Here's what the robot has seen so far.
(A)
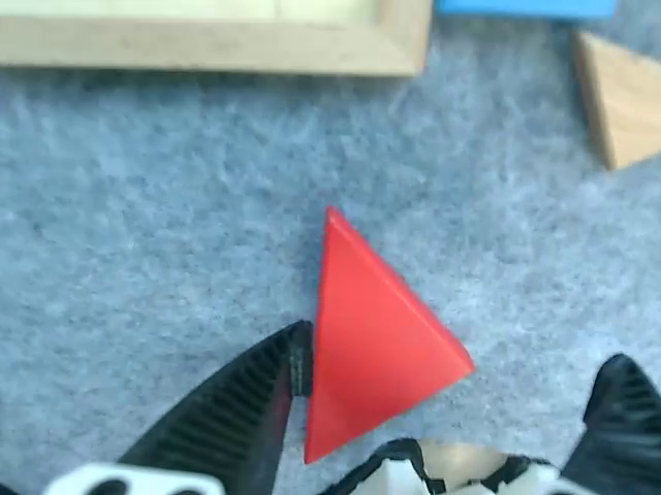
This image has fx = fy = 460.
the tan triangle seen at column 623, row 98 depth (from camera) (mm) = 100
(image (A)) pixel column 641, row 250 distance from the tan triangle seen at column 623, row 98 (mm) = 48
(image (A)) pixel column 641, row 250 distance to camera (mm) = 127
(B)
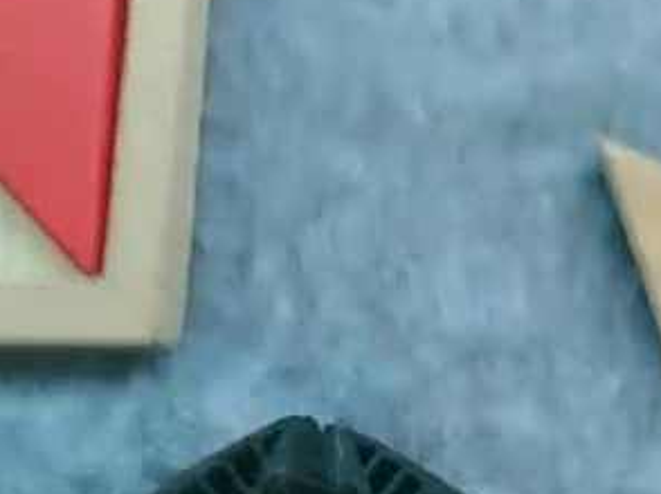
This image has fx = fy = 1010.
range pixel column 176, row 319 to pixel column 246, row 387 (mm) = 14
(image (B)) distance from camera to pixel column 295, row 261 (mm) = 149
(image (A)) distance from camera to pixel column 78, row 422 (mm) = 151
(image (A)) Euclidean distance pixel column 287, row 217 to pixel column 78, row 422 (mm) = 101
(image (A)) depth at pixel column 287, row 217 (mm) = 119
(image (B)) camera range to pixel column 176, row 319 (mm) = 147
